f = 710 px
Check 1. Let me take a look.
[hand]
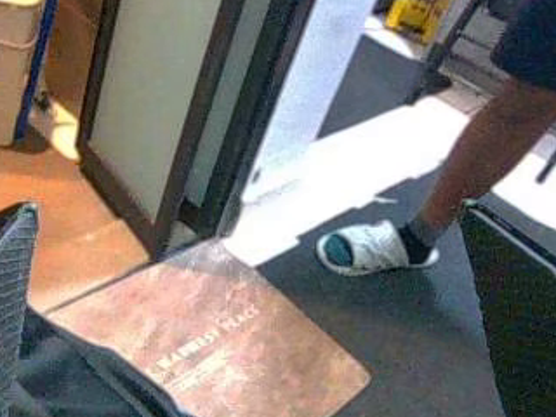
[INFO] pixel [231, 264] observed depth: 1.26m
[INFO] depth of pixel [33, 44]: 1.22m
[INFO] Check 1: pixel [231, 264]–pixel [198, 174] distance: 0.17m
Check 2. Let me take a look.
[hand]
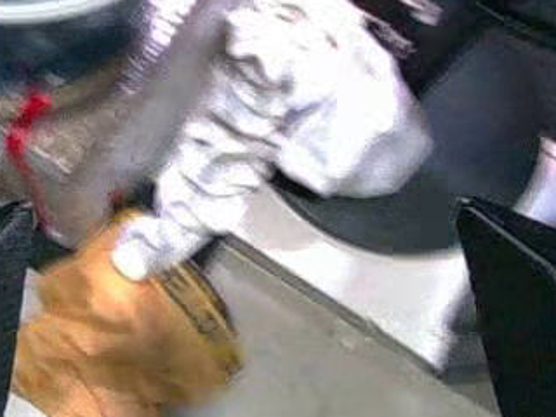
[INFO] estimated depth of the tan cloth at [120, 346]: 0.63m
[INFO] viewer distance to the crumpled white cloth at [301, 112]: 0.63m
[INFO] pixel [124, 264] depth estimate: 0.64m
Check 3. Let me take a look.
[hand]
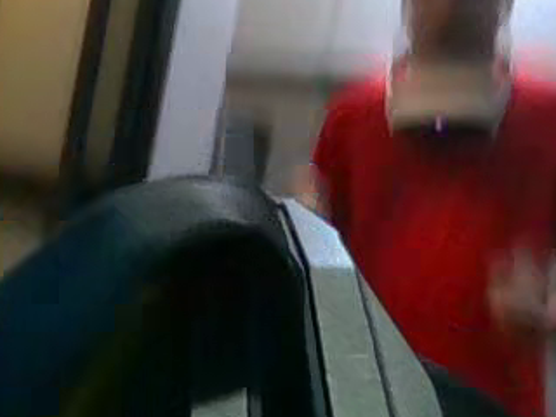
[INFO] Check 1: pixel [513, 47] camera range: 1.12m
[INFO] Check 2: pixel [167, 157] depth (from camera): 0.66m
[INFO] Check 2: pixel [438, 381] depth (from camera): 0.71m
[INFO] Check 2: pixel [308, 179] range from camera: 0.64m
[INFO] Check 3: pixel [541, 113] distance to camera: 1.10m
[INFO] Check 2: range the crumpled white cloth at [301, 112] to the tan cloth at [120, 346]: 0.26m
